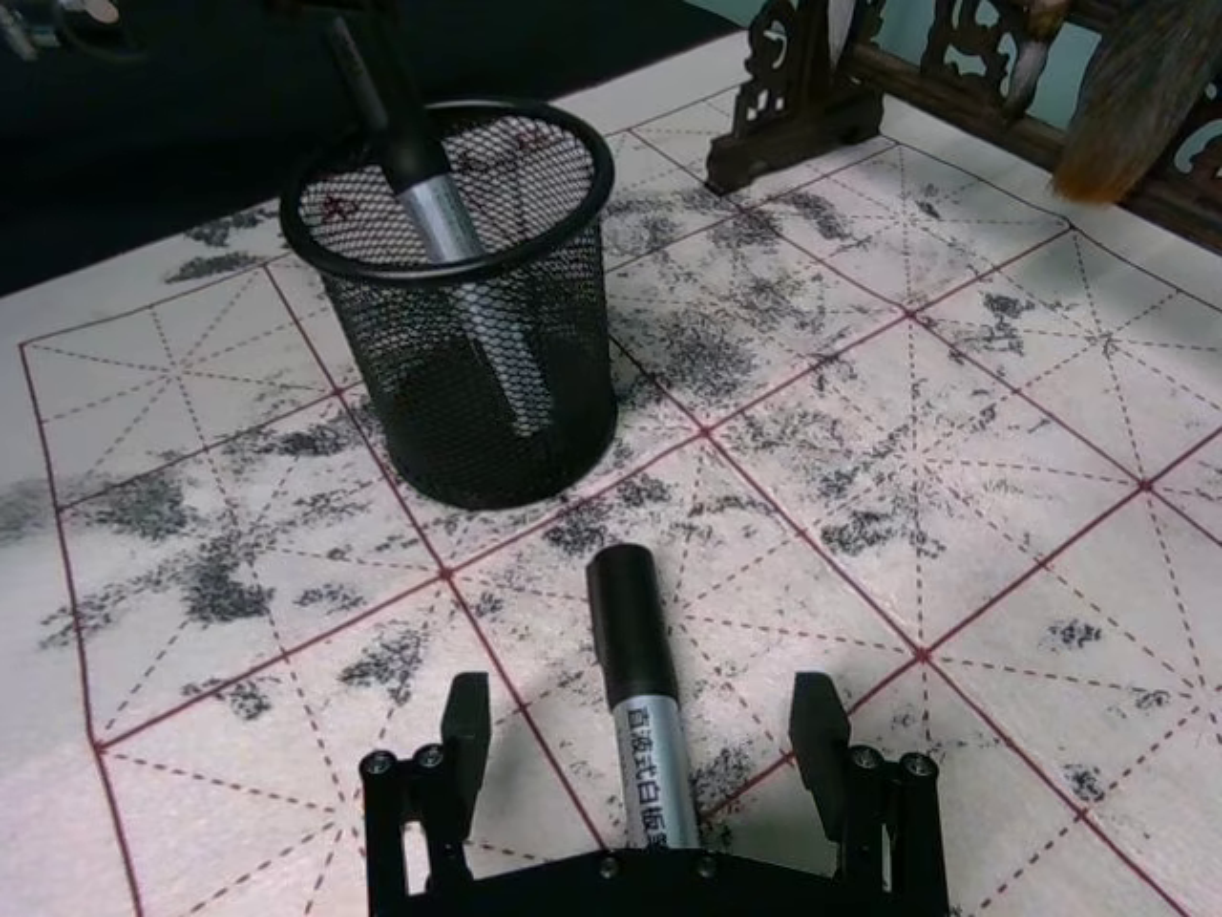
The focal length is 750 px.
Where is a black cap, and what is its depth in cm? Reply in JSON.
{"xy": [621, 577], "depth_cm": 21.0}
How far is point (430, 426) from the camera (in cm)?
22.0
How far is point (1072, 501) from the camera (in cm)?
23.5
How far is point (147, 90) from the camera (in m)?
0.47
